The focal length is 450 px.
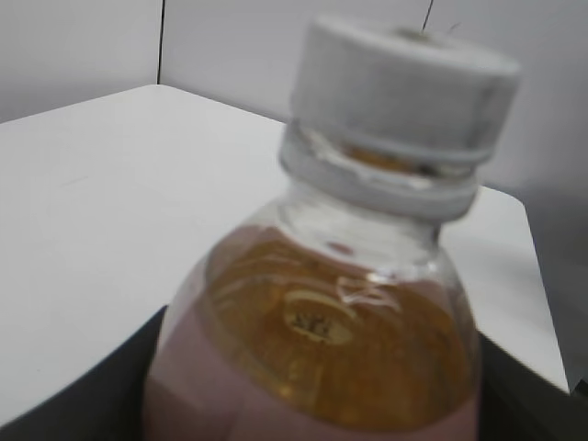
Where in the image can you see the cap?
(403, 77)

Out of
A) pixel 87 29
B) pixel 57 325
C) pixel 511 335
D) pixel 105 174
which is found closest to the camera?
pixel 57 325

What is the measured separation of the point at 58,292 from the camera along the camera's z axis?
29.7 cm

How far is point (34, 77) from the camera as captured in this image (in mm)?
574

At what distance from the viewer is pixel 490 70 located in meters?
0.560

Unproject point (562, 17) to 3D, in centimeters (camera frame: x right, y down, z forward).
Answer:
(30.3, -21.2, 51.4)

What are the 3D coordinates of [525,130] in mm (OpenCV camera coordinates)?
(291, -95, 575)

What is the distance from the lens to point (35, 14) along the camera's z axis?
54.0cm

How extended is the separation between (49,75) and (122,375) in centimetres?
61.2

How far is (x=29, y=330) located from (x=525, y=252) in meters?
0.446

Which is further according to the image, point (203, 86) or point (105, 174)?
point (203, 86)

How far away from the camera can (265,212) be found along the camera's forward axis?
1.412 ft

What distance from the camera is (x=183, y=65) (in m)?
0.718

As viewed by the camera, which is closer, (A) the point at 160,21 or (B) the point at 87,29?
(B) the point at 87,29

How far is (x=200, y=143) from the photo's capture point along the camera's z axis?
1.819 ft

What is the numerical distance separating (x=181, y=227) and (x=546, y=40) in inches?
18.25

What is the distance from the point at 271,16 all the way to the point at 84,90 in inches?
11.24

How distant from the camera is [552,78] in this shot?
541mm
